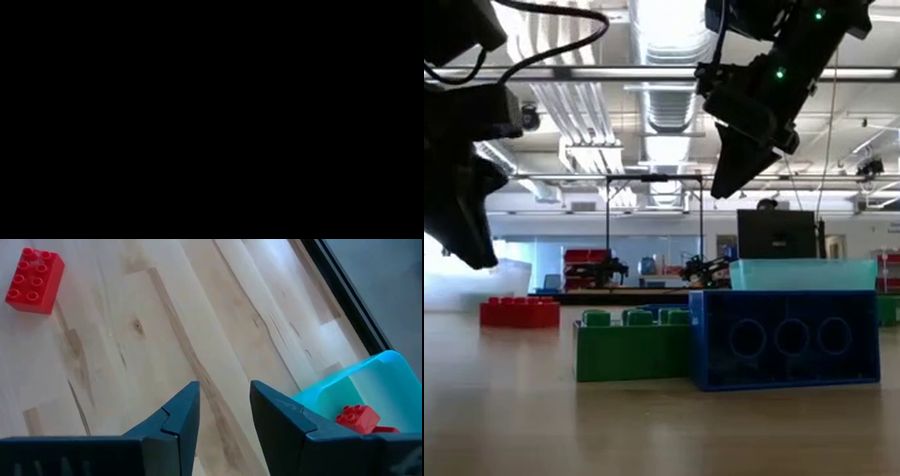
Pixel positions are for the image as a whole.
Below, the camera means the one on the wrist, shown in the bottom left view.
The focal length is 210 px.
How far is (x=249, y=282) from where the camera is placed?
28.6 cm

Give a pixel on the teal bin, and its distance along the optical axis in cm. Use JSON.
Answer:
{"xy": [369, 379], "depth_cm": 27.1}

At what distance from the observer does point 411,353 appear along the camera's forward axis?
55.56 inches

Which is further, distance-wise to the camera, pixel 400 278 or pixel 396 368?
pixel 400 278

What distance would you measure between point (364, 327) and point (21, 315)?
1.350ft

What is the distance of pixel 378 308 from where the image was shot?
145.2 centimetres

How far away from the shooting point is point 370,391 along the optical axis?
27.2cm

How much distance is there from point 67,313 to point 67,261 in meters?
0.07

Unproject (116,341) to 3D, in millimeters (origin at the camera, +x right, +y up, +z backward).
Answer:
(-99, 15, -230)

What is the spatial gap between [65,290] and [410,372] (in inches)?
14.88

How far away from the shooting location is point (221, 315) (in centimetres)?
26.4

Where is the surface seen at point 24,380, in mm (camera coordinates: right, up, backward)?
(-176, -24, -202)

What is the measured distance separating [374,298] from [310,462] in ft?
6.07

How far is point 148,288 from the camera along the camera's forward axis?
25.3 cm

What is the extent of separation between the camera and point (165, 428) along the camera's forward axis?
0.06 metres

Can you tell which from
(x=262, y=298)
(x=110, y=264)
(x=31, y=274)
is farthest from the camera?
(x=262, y=298)

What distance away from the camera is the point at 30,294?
0.681 feet

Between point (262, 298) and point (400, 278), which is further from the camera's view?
point (400, 278)
